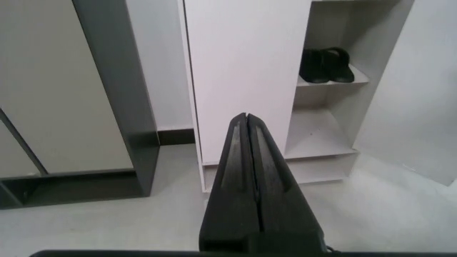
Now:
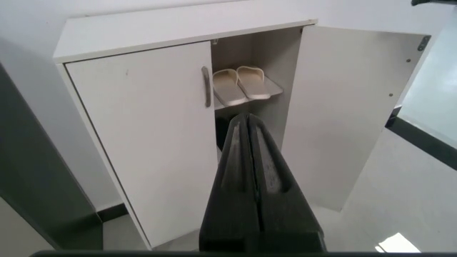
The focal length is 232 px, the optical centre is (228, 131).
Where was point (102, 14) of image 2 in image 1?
out of view
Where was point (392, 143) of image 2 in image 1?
out of view
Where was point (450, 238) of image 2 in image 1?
out of view
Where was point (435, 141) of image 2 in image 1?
out of view
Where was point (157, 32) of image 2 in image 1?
out of view
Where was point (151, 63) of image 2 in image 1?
out of view
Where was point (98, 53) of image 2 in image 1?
out of view
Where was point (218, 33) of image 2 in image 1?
out of view
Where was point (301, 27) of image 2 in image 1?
out of view
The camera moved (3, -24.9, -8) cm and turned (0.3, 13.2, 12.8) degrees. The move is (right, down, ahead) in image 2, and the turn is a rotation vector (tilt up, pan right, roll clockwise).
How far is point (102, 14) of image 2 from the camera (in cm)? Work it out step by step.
In image 1: out of view, so can't triangulate
Depth by eye ≈ 57.8 cm
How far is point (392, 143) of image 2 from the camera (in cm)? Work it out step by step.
In image 1: out of view, so can't triangulate
Depth by eye ≈ 126.7 cm
